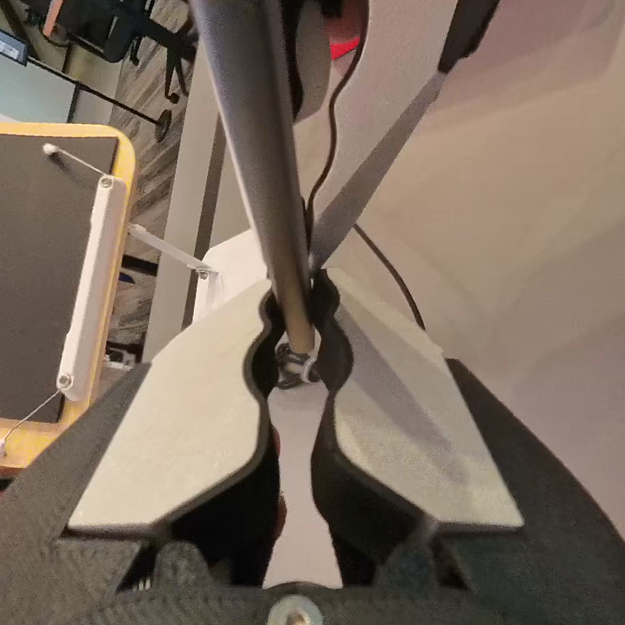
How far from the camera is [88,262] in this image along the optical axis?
1.296 feet

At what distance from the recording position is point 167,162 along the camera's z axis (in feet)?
9.954

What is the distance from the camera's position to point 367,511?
6.7 centimetres

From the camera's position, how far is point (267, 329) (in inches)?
4.02

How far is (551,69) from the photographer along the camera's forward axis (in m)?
0.295

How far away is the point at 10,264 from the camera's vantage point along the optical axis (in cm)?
41.5

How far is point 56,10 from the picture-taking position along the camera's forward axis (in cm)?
216.0

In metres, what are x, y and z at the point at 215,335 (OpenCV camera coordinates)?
(-0.022, 0.006, 0.100)

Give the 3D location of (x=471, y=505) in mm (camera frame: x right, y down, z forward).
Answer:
(23, 29, 66)

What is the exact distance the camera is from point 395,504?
2.57 inches

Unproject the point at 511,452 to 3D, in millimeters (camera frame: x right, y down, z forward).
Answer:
(33, 24, 74)

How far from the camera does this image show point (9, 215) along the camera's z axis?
429 millimetres

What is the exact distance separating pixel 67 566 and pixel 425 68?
117 millimetres
